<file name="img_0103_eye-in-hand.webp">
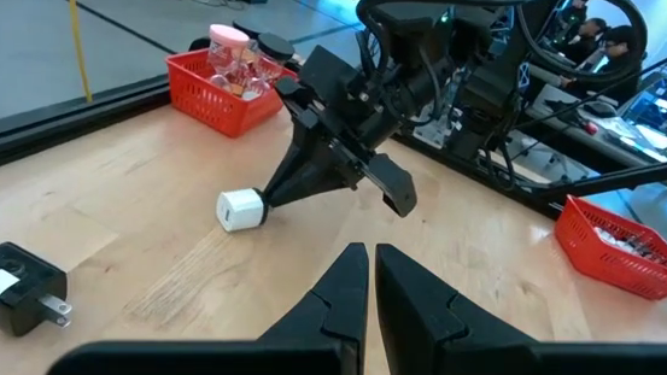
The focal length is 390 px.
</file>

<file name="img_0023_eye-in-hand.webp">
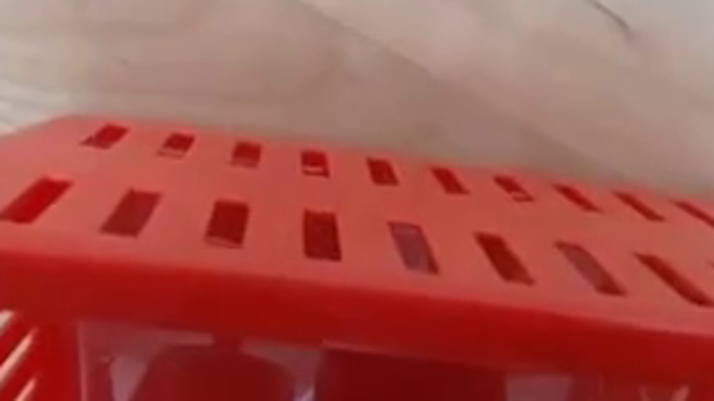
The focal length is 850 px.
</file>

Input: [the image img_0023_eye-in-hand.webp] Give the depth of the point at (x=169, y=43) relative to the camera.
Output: 9.8 centimeters.
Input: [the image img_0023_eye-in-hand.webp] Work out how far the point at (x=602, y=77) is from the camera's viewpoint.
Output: 10.1 centimeters.
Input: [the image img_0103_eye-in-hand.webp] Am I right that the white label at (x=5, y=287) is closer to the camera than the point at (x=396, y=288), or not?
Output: Nope.
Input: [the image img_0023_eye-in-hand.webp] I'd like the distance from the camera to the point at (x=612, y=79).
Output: 10.2 centimeters.
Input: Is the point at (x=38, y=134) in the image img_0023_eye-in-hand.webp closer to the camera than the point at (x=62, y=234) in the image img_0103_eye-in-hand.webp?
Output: Yep.
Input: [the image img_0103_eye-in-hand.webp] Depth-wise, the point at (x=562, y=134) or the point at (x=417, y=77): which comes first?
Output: The point at (x=417, y=77).
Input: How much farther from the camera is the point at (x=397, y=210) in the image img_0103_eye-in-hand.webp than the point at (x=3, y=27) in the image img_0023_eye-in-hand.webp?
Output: 22.0 centimeters.
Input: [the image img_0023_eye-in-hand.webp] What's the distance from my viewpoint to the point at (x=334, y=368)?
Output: 11.4 centimeters.
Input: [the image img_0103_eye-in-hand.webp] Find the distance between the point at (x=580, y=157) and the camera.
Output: 88.8 centimeters.
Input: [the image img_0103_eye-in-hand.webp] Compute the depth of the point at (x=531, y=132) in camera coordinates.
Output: 92.1 centimeters.
